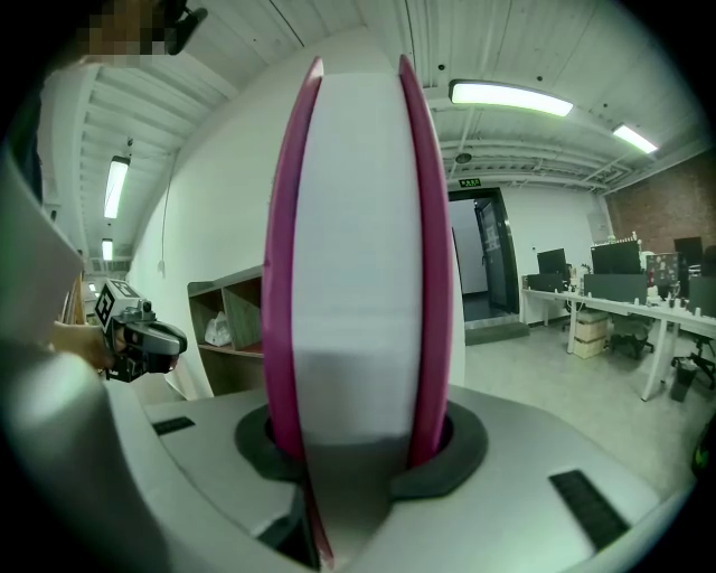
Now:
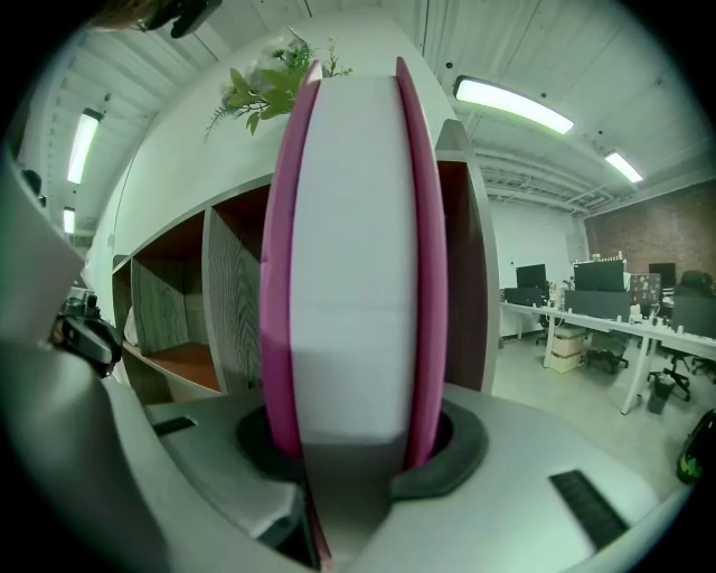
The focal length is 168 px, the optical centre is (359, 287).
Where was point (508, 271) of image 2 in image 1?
[530, 257]
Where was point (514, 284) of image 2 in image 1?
[536, 270]
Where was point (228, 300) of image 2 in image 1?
hidden
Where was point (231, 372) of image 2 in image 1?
hidden
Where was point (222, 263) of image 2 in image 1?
hidden
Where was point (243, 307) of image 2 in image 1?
hidden
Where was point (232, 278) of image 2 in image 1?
hidden
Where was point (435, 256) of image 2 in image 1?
moved
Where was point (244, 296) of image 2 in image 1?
hidden
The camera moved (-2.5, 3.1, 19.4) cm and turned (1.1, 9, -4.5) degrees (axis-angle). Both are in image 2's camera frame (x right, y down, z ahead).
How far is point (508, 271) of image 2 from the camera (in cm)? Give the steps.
Match in image 1: (530, 257)
Lens distortion: too large to triangulate
Depth by eye ≈ 239.6 cm
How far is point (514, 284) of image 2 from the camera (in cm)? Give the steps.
Match in image 1: (536, 270)
Lens distortion: too large to triangulate
Depth by eye ≈ 237.5 cm
